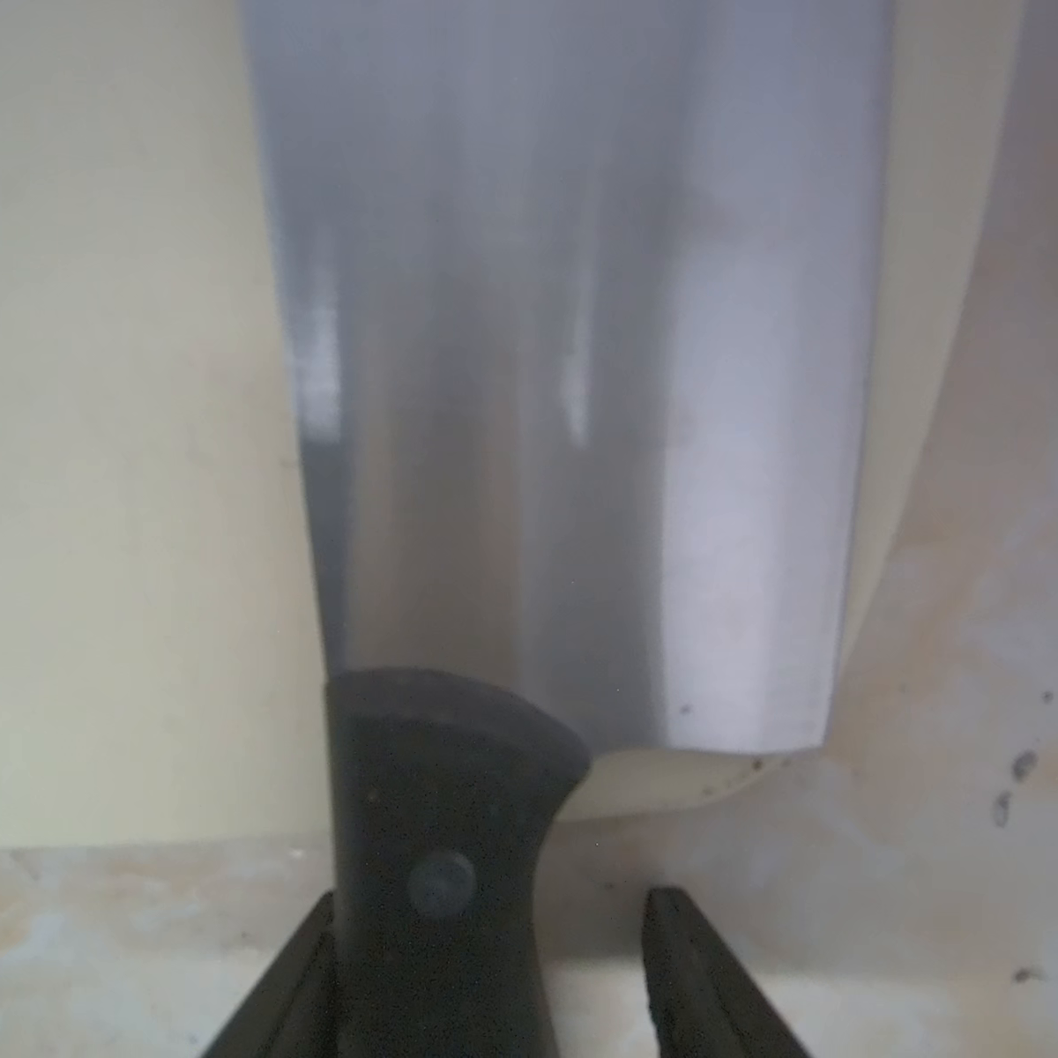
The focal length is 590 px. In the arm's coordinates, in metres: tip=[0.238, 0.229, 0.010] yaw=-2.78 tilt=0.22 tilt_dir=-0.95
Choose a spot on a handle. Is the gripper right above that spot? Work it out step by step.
Handle: pixel (442, 870)
Going straight down, the gripper lands at: (505, 882)
Gap right in the image ≈ -0.007 m
Gap up in the image ≈ 0.018 m
Image right, in the arm's axes = (cos(yaw), sin(yaw)) = (cos(-2.78), sin(-2.78)) = (-0.935, -0.354)
Image up, in the arm's axes = (-sin(yaw), cos(yaw)) = (0.354, -0.935)
Move = gap right * image right + gap up * image up = -0.007 * (-0.935, -0.354) + 0.018 * (0.354, -0.935) = (0.013, -0.014) m
Target = tip + move = (0.238, 0.229) + (0.013, -0.014) = (0.251, 0.215) m
Length of the move = sqrt(0.013^2 + (-0.014)^2) = 0.019 m
Lined up (within 0.02 m)? 0.019 < 0.02, so yes
